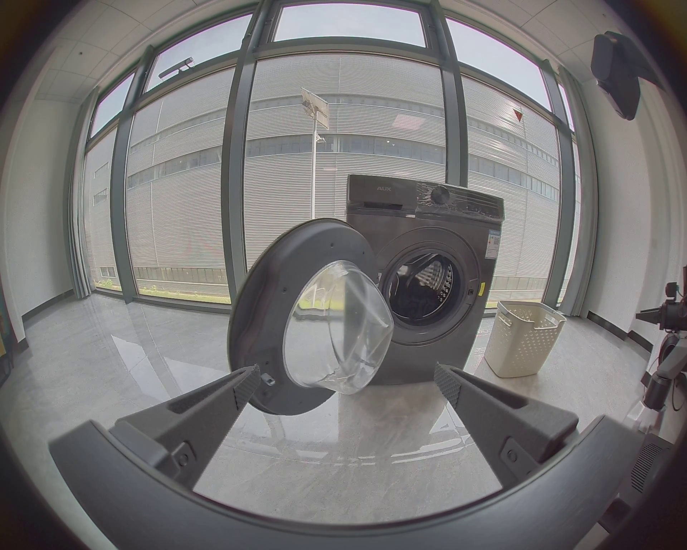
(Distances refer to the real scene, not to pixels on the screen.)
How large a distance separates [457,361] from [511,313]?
343mm

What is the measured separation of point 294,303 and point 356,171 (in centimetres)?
108.9

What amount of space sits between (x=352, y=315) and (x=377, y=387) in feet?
1.872

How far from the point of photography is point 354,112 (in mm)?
978

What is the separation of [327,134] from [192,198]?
108.9 centimetres

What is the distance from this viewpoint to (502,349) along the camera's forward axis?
2.340 ft

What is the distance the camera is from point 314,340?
0.324m

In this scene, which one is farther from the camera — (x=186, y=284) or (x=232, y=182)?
(x=186, y=284)

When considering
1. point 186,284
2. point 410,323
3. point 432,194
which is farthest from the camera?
point 186,284

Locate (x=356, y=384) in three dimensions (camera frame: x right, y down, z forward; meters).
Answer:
(0.029, 0.218, 0.336)

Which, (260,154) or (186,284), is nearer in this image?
(260,154)

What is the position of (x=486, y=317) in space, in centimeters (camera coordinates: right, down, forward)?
(124.8, 36.5, 133.5)

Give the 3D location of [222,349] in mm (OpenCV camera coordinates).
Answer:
(-684, 431, 914)

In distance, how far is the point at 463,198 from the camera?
52.2 centimetres

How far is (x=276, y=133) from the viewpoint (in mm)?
1016

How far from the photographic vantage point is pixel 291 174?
110.1 cm

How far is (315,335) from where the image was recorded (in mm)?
325

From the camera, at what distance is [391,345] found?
682mm

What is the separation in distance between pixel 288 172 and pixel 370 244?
89.4cm

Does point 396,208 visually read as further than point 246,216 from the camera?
No

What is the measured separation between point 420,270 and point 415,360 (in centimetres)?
38.2

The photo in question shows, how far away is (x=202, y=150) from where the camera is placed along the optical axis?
999 millimetres

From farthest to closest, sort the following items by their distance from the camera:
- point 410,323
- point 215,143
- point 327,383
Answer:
point 215,143 > point 410,323 > point 327,383
